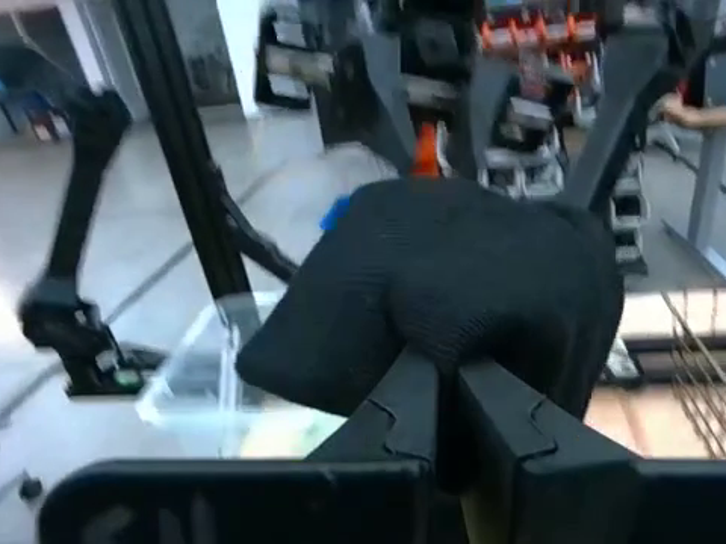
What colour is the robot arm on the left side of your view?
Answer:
Black
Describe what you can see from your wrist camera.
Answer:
My gripper's two jaws are holding up a piece of ribbed fabric in the middle of the view. Behind it are a clear plastic container, a wire rack and another robot arm. The background is blurry, with a pale floor and shelving or equipment that has some orange items on it.
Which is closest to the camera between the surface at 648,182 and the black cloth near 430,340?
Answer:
I'd say the black cloth near 430,340.
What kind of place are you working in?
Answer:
It looks like an indoor workshop or robotics lab with a pale floor.
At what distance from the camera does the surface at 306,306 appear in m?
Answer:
Maybe 0.113m.
